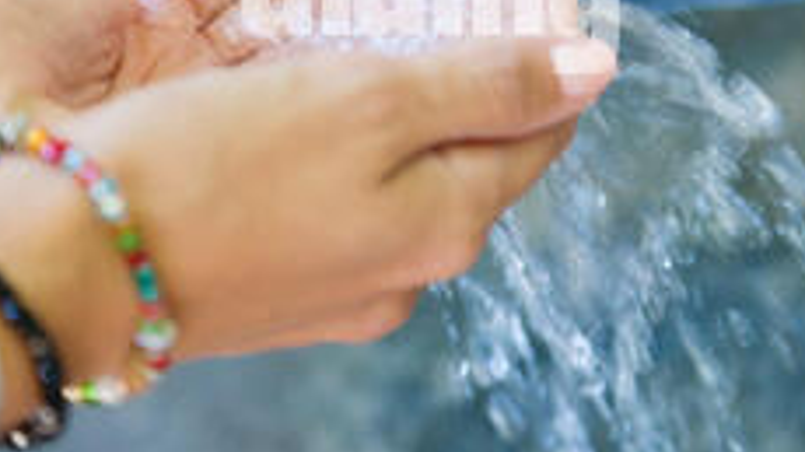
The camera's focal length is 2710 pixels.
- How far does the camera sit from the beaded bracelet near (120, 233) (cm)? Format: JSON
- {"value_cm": 60.1}
